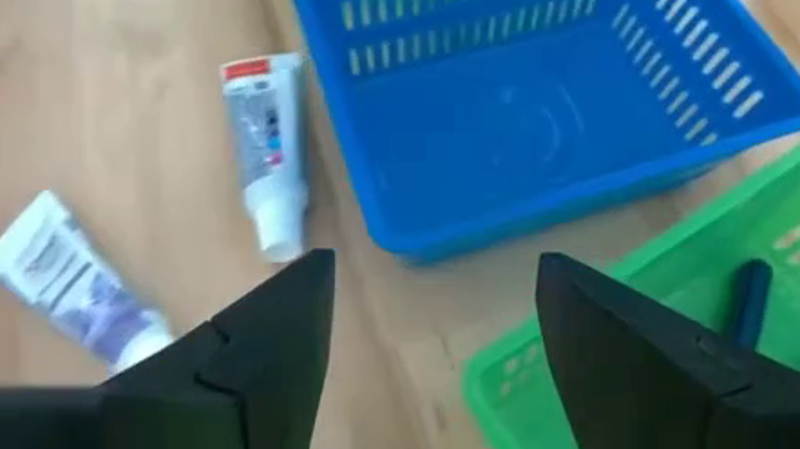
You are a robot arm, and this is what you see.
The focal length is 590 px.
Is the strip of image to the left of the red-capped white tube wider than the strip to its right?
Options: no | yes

no

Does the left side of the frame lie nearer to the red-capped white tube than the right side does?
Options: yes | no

yes

